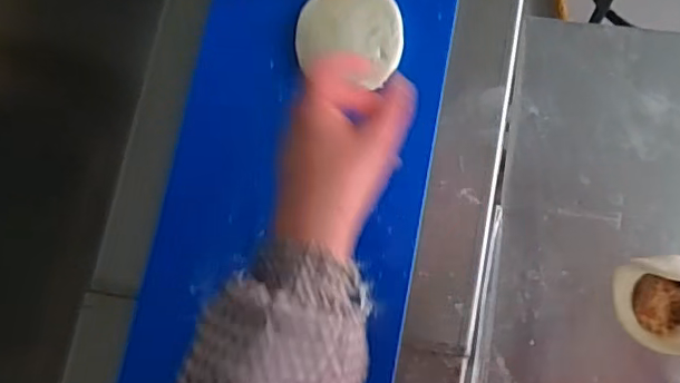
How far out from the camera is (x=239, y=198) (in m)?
0.512

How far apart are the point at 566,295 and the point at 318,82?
26.3 cm

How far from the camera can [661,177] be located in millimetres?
475

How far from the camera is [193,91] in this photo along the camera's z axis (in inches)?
20.54

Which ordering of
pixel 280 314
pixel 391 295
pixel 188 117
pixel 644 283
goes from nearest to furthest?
pixel 280 314 → pixel 644 283 → pixel 391 295 → pixel 188 117

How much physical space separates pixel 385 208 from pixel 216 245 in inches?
5.17

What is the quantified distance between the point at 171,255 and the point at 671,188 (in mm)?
395

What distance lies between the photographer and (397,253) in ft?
1.562

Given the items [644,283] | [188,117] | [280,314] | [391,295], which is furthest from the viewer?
[188,117]

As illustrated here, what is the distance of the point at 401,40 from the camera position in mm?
492

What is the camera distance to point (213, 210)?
0.509 m

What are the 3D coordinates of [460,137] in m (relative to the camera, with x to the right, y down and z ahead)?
(0.095, -0.042, 0.481)

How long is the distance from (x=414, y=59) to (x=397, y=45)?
18mm

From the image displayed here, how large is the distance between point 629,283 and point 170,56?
1.342ft

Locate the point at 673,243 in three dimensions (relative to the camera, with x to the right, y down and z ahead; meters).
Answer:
(0.267, 0.043, 0.469)

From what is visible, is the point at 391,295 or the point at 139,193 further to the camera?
the point at 139,193

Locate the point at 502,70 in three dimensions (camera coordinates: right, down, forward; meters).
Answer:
(0.130, -0.097, 0.481)

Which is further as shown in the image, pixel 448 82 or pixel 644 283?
pixel 448 82

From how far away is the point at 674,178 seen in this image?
1.549 ft

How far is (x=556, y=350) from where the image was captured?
47.9 cm

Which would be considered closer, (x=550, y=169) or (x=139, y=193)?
(x=550, y=169)

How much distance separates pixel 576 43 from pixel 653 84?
0.073 meters

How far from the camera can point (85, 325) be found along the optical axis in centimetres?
53.4
